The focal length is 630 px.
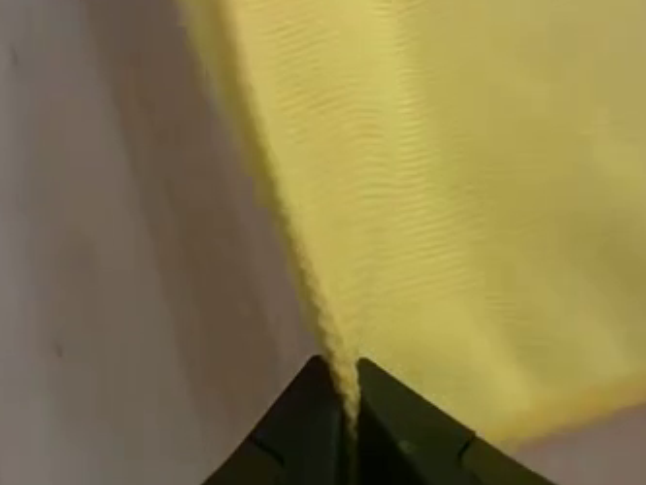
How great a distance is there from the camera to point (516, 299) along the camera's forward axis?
0.135 meters

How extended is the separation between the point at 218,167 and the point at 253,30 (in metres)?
0.037

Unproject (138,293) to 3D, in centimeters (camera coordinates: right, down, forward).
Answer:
(-5.0, 1.4, 16.9)

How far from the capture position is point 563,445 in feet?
0.435

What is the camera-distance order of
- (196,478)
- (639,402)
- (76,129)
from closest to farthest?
(639,402) < (196,478) < (76,129)

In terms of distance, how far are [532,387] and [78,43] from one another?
0.513 ft

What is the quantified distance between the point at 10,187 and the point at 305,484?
160mm

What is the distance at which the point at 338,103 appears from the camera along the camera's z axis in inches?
5.69

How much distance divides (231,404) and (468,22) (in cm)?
10.7

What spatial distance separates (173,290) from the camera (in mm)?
167

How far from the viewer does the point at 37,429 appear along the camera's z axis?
0.171 meters

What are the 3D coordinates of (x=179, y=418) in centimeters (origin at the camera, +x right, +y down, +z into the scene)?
(-3.7, 4.6, 16.0)

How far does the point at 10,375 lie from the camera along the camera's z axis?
0.176m

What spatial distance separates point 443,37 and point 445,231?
1.77 inches

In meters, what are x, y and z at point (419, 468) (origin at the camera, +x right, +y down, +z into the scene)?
(0.010, 0.024, 0.067)

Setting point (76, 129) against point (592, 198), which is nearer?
point (592, 198)

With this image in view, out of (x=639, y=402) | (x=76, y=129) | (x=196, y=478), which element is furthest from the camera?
(x=76, y=129)

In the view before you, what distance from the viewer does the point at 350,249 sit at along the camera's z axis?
0.446 feet

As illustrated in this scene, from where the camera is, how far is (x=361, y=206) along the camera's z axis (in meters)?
0.139

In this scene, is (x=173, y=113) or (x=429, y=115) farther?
(x=173, y=113)

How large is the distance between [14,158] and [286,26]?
0.313 ft

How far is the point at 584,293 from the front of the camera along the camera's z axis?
0.132m

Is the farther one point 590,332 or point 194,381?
point 194,381
